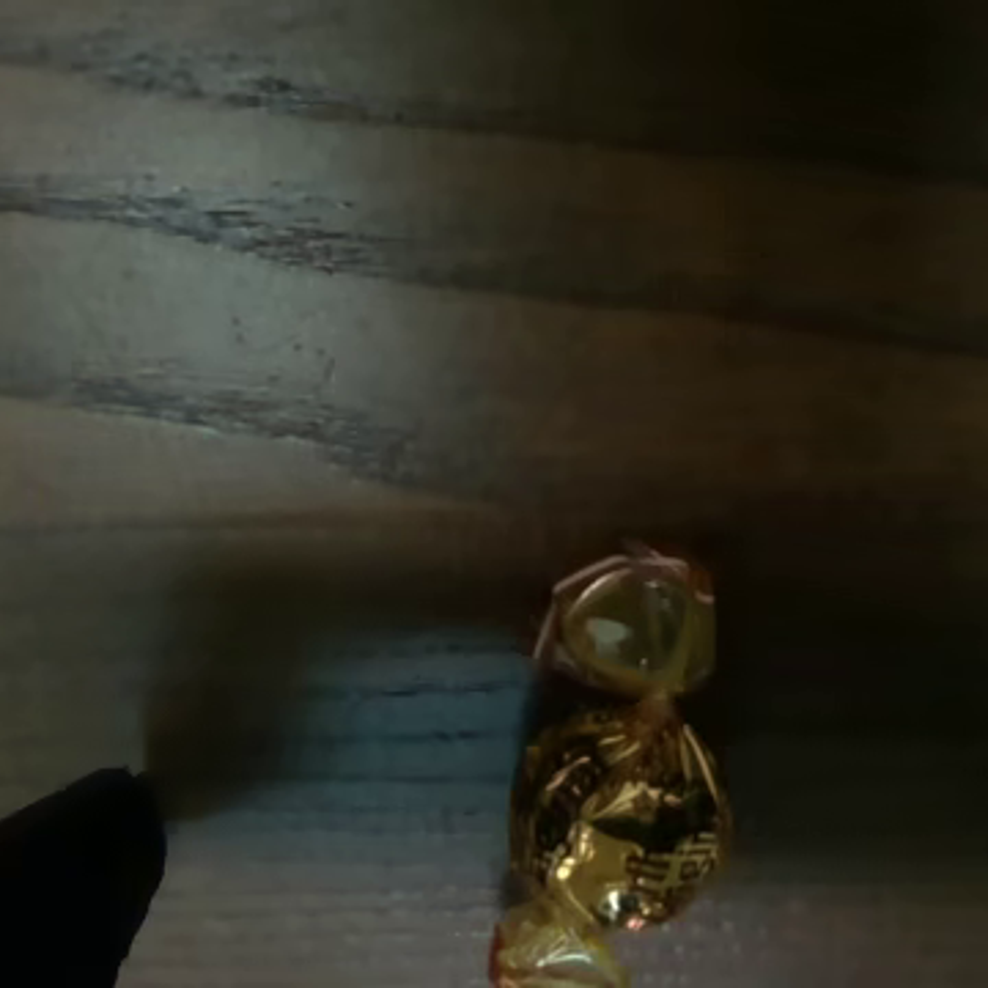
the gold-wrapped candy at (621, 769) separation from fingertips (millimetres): 13
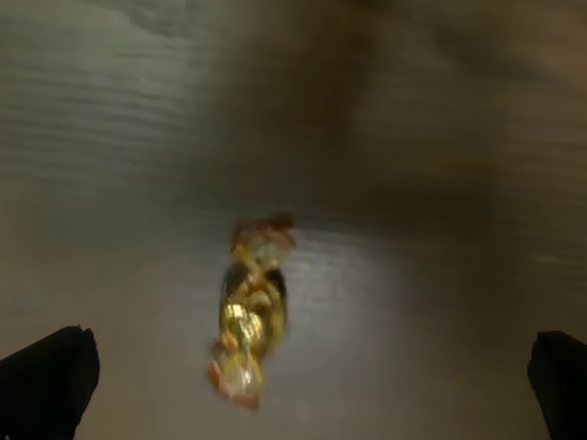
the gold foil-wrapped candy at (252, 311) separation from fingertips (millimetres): 43
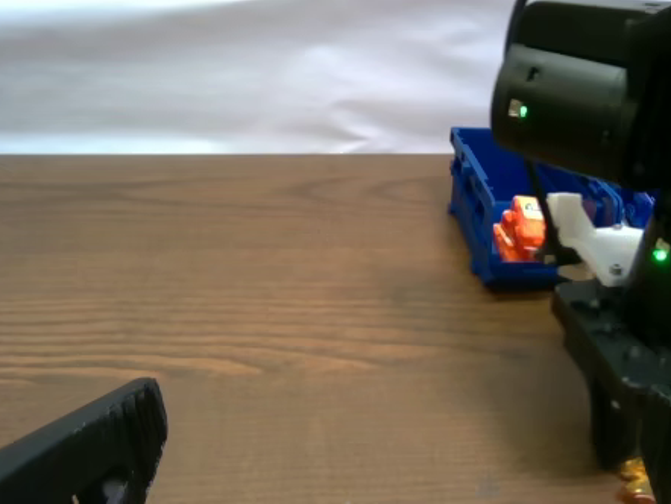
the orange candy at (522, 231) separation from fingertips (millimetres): 319
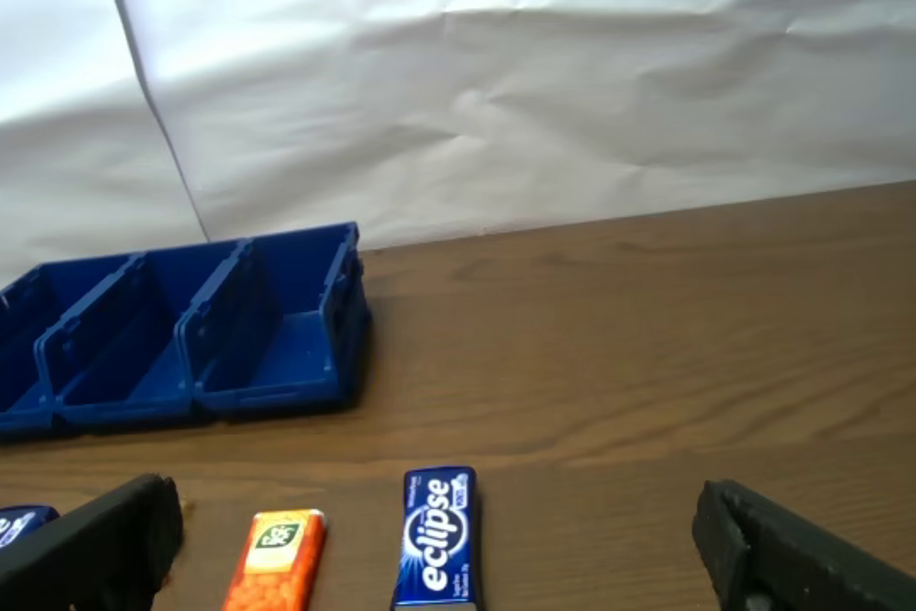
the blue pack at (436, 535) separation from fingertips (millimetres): 174
